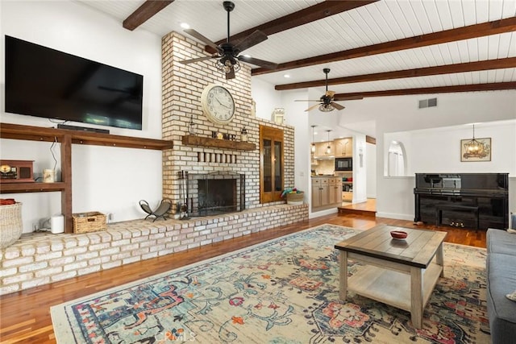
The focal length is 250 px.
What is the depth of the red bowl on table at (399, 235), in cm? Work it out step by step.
Edge pixels: (390, 234), (407, 235)
Real span: about 17.8 cm
Span in pixels = sqrt((407 - 390)^2 + (235 - 234)^2) = 17 px
Depth = focal length * real span / span in pixels = 250 * 17.8 / 17 = 261.8 cm
